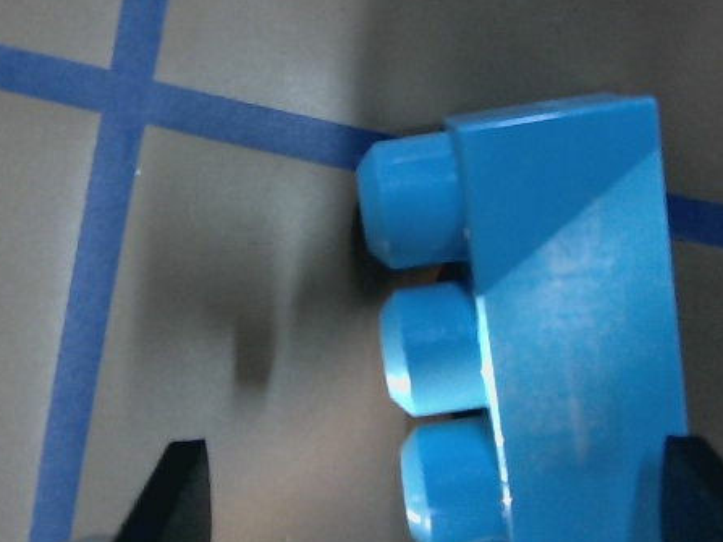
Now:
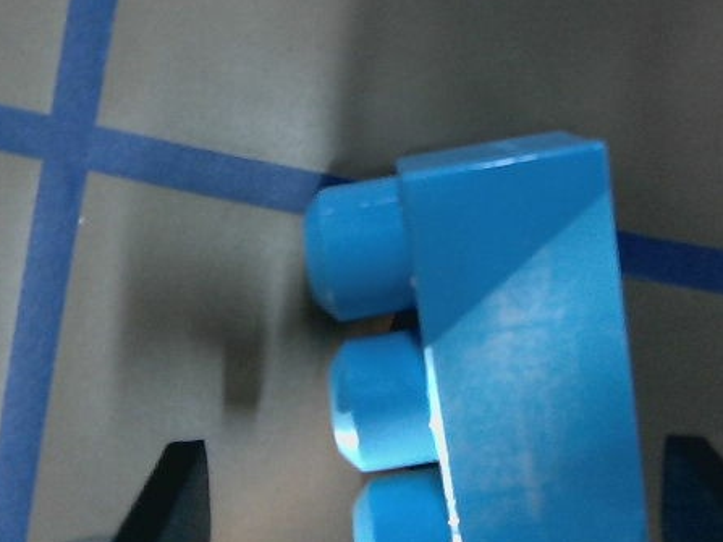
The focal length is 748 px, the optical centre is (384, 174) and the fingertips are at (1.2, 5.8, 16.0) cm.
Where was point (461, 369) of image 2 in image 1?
[512, 316]
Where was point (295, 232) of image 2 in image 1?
[344, 186]
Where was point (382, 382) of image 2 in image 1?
[434, 329]
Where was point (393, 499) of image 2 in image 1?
[442, 443]
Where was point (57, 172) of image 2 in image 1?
[116, 124]
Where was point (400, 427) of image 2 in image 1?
[450, 374]
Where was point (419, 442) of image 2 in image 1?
[469, 388]
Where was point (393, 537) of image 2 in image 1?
[442, 481]
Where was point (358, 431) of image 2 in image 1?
[410, 375]
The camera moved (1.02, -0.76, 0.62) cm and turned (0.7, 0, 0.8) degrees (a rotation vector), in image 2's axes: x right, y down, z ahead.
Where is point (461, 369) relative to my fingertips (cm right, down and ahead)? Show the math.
In image 1: (512, 316)
Lens distortion: small
Corrected for the turn = (512, 316) rotated by (-0.7, 0, -0.8) degrees = (514, 324)
Disparity in x = 514 − 461 = 53 px
Pixels from centre = 514 − 384 = 130 px
Depth = (focal length × move right − pixels from centre × move ahead) ÷ disparity = (748 × 1.02 − 130 × 0.62) ÷ 53 = (762.96 − 80.6) ÷ 53 = 682.36 ÷ 53 = 12.9 cm
Right of the camera = (x − centre x) × depth ÷ focal length = (461 − 384) × 12.9 ÷ 748 = 1.3 cm
Down from the camera = (y − centre y) × depth ÷ focal length = (369 − 174) × 12.9 ÷ 748 = 3.4 cm
Offset = (right, down, depth) − fingertips = (1.3, 3.4, 12.9) − (1.2, 5.8, 16.0) = (0.1, -2.4, -3.1) cm
Would the fingertips close on that exact spot? no
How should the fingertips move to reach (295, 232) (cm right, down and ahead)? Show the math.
In image 1: (344, 186)
Lens distortion: small
Corrected for the turn = (344, 186) rotated by (-0.7, 0, -0.8) degrees = (344, 196)
Disparity in x = 344 − 295 = 49 px
Pixels from centre = 344 − 384 = -40 px
Depth = (focal length × move right − pixels from centre × move ahead) ÷ disparity = (748 × 1.02 − (-40) × 0.62) ÷ 49 = (762.96 − (-24.8)) ÷ 49 = 787.76 ÷ 49 = 16.1 cm
Right of the camera = (x − centre x) × depth ÷ focal length = (295 − 384) × 16.1 ÷ 748 = -1.9 cm
Down from the camera = (y − centre y) × depth ÷ focal length = (232 − 174) × 16.1 ÷ 748 = 1.2 cm
Offset = (right, down, depth) − fingertips = (-1.9, 1.2, 16.1) − (1.2, 5.8, 16.0) = (-3.1, -4.6, 0.1) cm
Would the fingertips close on that exact spot? no
